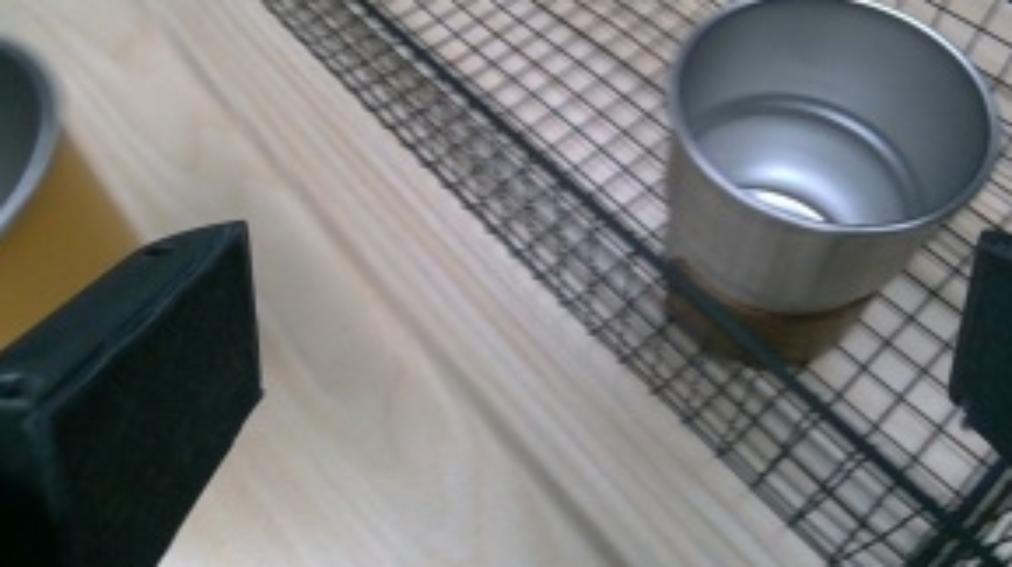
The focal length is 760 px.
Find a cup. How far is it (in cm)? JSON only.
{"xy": [831, 103], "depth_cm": 22.8}
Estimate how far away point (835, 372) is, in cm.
23.4
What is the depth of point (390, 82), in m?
0.32
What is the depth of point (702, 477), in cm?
21.8
